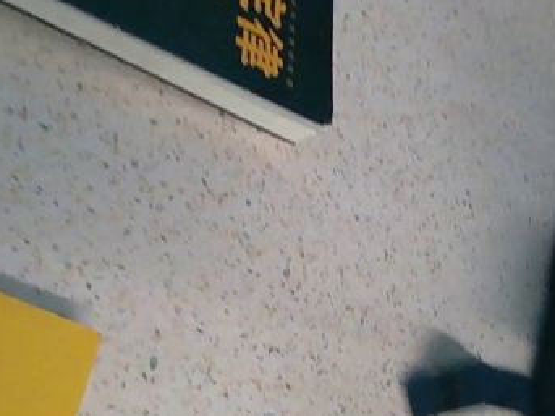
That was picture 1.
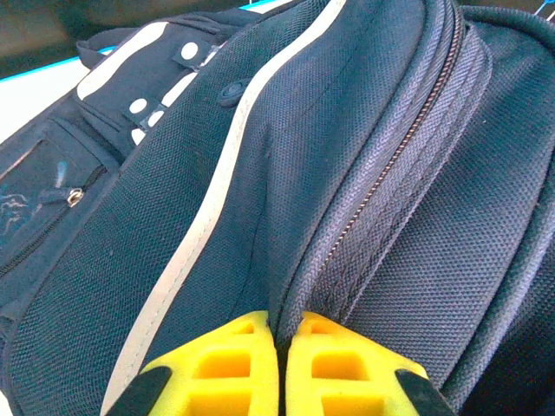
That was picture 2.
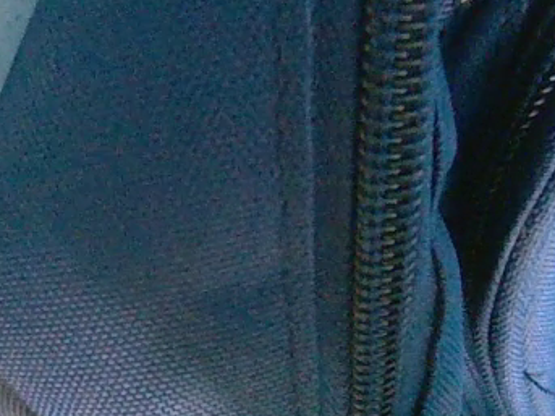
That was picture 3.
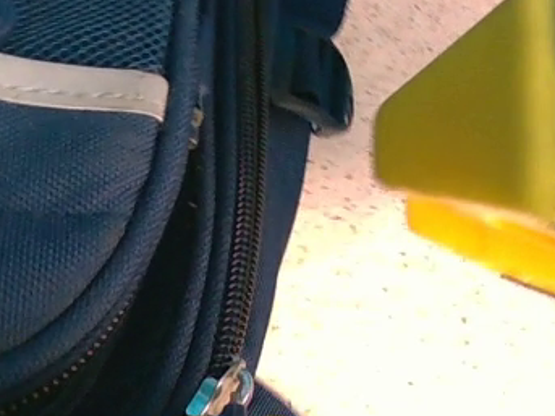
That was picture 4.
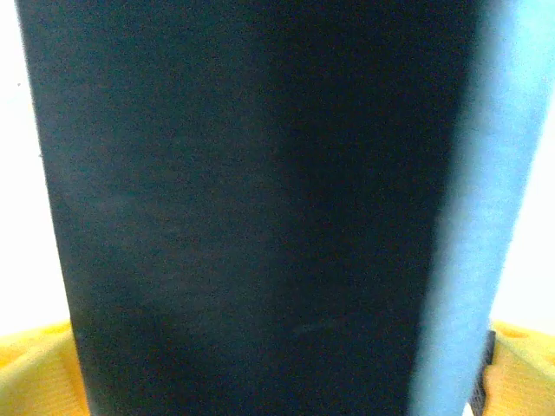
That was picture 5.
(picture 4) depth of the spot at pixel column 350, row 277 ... 0.27 metres
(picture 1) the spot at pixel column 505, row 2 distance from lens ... 0.52 metres
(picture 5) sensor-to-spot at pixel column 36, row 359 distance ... 0.07 metres
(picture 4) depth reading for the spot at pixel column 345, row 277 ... 0.27 metres
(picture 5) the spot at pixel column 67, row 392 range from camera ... 0.07 metres
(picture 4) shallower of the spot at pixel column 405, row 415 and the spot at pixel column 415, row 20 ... the spot at pixel column 405, row 415
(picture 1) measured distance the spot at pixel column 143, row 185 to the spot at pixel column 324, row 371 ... 0.13 metres
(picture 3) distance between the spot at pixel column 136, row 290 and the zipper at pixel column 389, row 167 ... 0.03 metres
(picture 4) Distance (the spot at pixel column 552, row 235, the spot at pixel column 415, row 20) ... 0.27 metres
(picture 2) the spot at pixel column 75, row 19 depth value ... 0.40 metres
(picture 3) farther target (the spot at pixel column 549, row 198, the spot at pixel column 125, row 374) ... the spot at pixel column 549, row 198
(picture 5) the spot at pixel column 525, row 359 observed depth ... 0.07 metres
